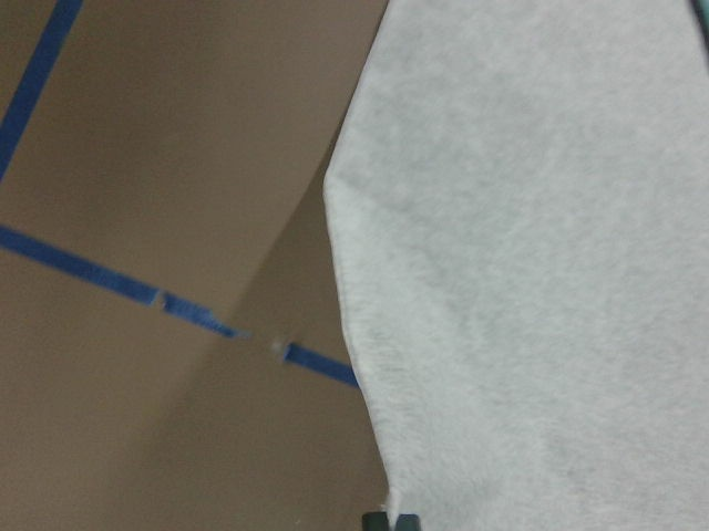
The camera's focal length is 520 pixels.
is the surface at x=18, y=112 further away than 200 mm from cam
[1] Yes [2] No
1
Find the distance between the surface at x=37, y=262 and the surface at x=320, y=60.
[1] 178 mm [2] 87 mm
1
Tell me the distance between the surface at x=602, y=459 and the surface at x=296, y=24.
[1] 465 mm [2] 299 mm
2
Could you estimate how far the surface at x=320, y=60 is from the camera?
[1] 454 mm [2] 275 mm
2
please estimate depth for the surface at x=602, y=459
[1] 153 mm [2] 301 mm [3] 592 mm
2
